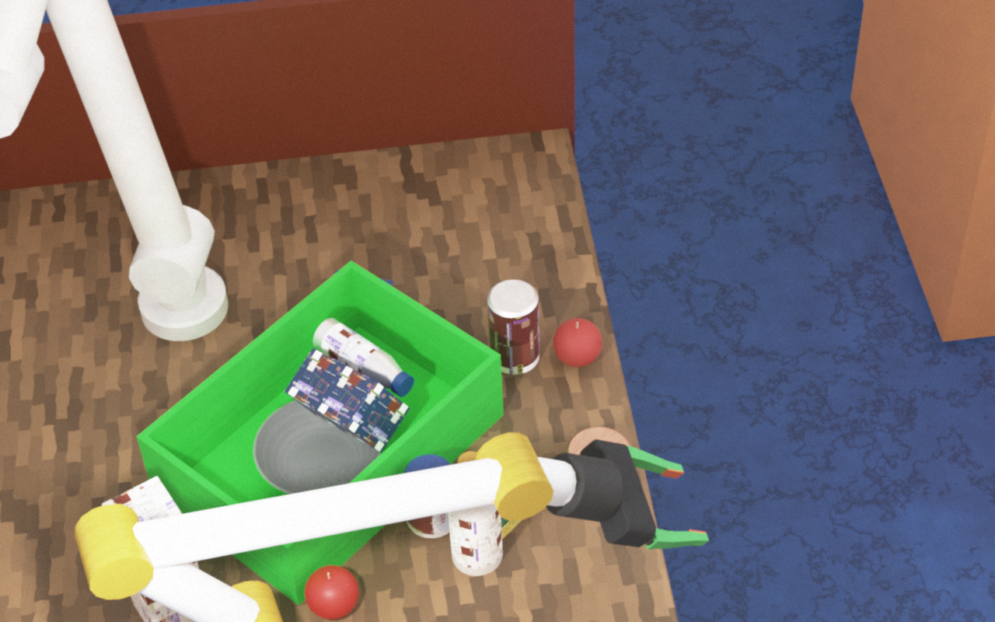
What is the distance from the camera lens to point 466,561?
229.2 cm

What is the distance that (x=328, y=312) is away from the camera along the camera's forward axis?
98.64 inches

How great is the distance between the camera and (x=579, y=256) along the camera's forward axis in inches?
104.83

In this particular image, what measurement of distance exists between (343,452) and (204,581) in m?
0.460

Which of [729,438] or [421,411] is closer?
[421,411]

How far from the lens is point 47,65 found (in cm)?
263.0

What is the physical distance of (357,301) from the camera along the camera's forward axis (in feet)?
8.337

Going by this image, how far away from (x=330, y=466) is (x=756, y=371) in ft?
3.879

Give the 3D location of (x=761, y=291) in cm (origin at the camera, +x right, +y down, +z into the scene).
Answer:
(48.9, -3.5, 351.4)

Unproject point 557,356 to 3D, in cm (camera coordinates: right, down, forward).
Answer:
(8.0, 6.0, 251.0)

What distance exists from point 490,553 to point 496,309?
33.1 centimetres

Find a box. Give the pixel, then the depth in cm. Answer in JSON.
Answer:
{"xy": [347, 400], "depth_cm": 233.5}

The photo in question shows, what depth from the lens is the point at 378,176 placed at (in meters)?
2.784

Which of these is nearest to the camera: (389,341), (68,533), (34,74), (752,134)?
(34,74)

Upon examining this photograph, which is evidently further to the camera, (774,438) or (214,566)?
(774,438)

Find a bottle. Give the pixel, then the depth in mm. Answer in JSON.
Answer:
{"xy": [361, 356], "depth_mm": 2391}

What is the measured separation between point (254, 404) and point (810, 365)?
126.9 cm

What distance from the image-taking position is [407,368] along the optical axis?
2.531 m

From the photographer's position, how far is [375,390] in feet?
7.638
